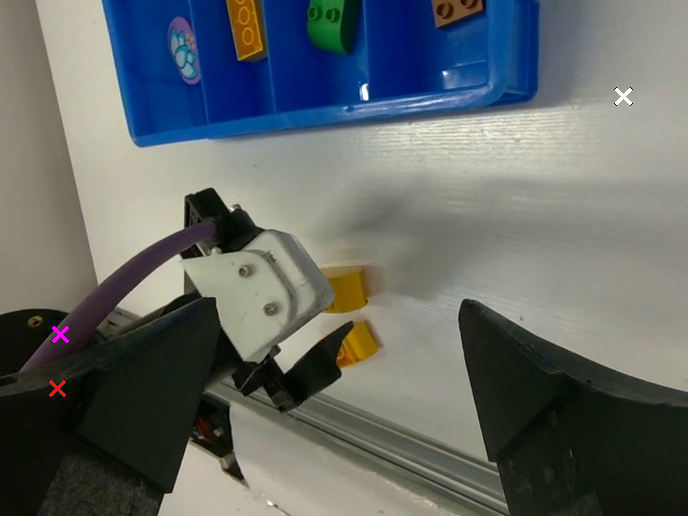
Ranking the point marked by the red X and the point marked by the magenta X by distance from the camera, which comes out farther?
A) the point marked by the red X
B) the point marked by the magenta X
B
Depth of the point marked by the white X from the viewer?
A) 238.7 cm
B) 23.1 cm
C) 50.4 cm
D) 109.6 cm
B
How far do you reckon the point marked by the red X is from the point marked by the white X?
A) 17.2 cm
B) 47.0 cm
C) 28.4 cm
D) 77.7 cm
C
